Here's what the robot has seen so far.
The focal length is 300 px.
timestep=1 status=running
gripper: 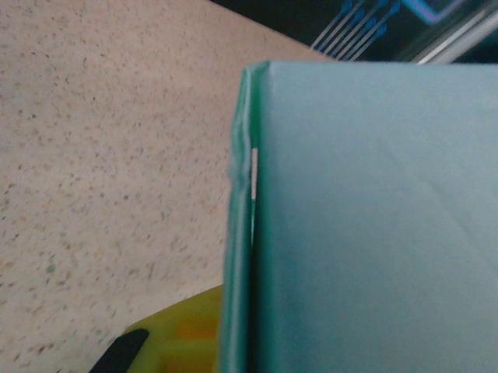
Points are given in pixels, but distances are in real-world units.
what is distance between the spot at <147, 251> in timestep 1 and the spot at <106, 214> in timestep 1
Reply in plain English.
Straight line: 3.5 centimetres.
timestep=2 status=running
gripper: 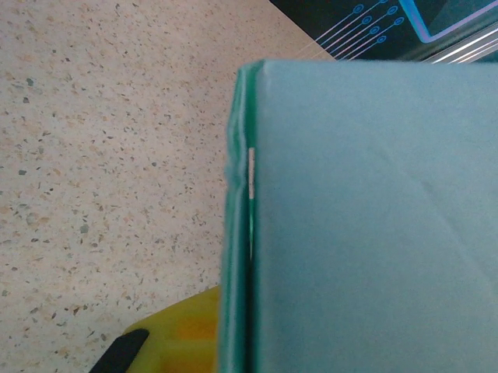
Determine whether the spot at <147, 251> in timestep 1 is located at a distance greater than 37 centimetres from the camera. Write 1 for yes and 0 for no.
0
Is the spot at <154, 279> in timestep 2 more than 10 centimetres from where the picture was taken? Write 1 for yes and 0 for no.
1
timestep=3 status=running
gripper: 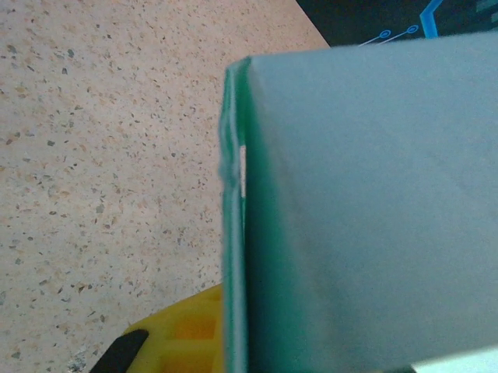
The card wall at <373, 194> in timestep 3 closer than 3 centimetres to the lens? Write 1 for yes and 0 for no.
0
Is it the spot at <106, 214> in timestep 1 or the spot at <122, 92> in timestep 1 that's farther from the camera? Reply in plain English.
The farther one is the spot at <122, 92> in timestep 1.
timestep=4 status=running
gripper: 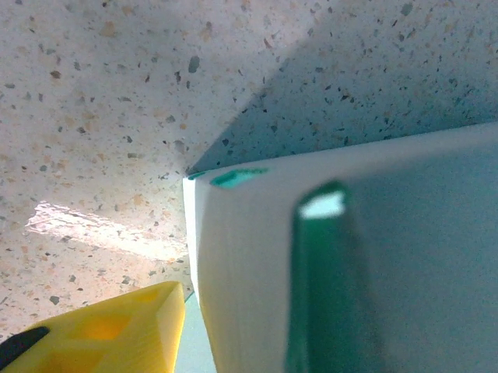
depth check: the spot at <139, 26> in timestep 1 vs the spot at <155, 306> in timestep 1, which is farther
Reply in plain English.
Probably the spot at <139, 26> in timestep 1.
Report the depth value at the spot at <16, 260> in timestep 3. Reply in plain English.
That's 12.5 centimetres.
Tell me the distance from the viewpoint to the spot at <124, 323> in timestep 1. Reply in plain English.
Estimated at 17.1 centimetres.
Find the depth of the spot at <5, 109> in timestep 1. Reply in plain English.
I'd say 19.1 centimetres.
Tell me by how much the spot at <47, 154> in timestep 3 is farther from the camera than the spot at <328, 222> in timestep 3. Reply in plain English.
8.0 centimetres.
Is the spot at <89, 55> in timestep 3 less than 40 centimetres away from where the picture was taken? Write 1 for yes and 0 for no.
1
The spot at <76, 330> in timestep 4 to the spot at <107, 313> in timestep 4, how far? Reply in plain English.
Roughly 0.8 centimetres in a straight line.
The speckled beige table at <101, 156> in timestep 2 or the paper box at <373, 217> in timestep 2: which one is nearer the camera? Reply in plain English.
The paper box sits closer.
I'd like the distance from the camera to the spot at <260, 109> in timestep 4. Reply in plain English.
Its depth is about 11.4 centimetres.
